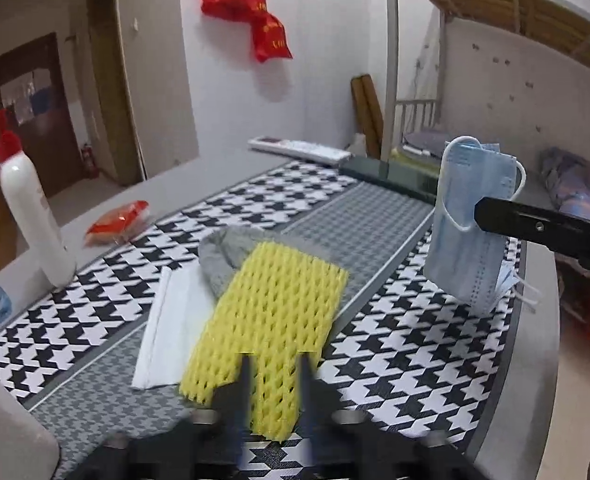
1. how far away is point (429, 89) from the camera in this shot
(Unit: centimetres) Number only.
181.5
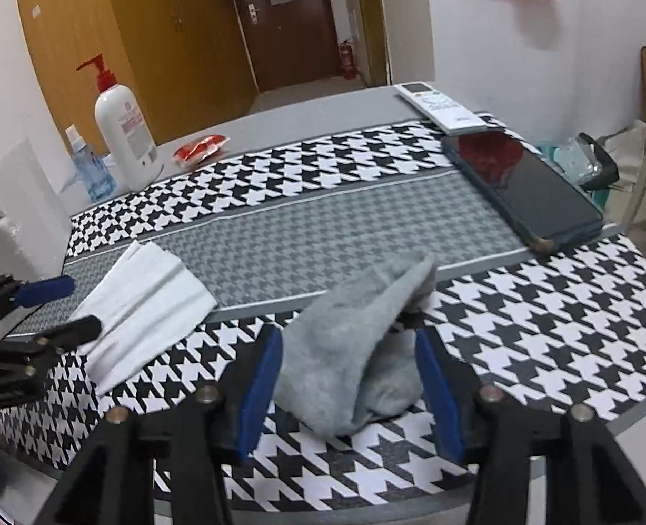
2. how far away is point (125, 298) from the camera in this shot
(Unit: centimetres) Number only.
22.8
